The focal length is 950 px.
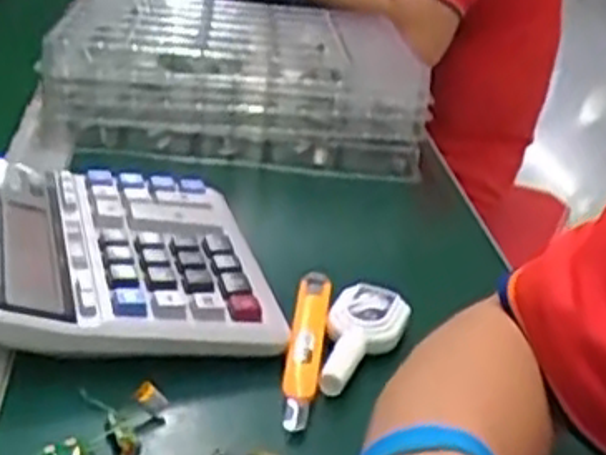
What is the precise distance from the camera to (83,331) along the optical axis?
449 mm

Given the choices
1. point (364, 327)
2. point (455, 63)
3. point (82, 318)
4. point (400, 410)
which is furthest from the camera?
point (455, 63)

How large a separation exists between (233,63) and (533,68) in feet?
1.73

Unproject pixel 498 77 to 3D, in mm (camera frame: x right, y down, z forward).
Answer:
(219, -168, 1077)

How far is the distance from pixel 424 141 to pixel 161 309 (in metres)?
0.33

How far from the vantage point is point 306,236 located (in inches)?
28.10

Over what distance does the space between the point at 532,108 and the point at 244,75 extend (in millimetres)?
557

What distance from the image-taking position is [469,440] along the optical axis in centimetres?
29.3

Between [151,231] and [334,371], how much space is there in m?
0.14

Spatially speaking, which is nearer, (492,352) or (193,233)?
(492,352)

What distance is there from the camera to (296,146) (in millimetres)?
730

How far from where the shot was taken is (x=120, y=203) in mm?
565

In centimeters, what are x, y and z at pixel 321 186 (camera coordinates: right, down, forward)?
(1.4, -3.1, 72.3)

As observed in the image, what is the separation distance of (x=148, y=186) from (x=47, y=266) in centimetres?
8.1

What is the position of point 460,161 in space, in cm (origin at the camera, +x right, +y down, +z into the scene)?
(17.7, -7.4, 107.9)

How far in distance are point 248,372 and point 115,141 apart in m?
0.30

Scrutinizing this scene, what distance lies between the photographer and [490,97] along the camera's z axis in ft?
3.53

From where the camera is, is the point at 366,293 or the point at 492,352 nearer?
the point at 492,352

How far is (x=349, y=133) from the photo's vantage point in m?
0.72

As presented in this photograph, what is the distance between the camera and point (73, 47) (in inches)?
27.75

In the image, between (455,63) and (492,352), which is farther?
(455,63)

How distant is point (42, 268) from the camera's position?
21.80 inches

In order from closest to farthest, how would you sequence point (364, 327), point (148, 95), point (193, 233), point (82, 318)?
point (82, 318) < point (364, 327) < point (193, 233) < point (148, 95)
